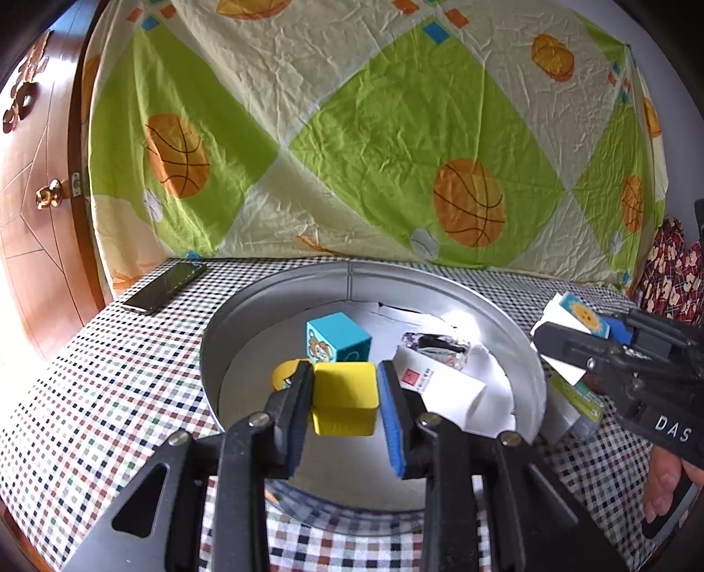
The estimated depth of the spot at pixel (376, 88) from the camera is 31 cm.
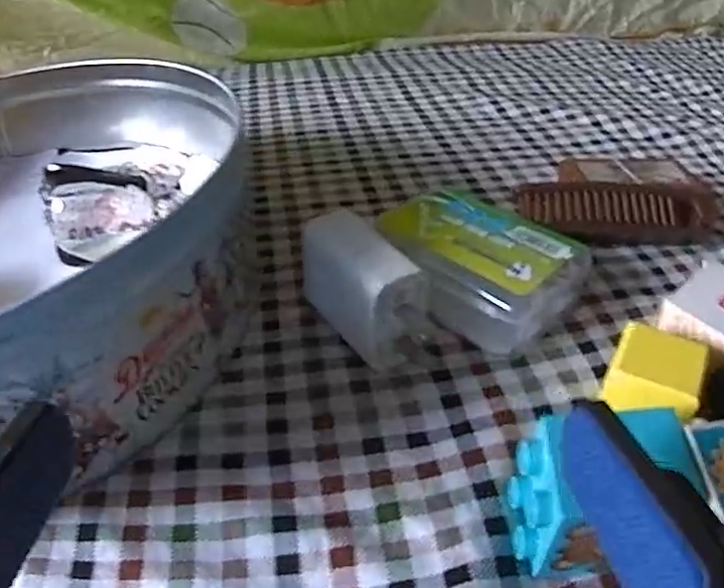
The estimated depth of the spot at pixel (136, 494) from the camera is 16 cm.
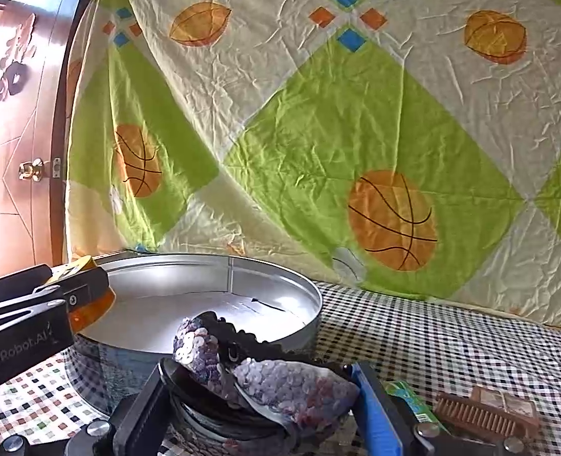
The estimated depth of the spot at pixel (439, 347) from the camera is 33 cm.
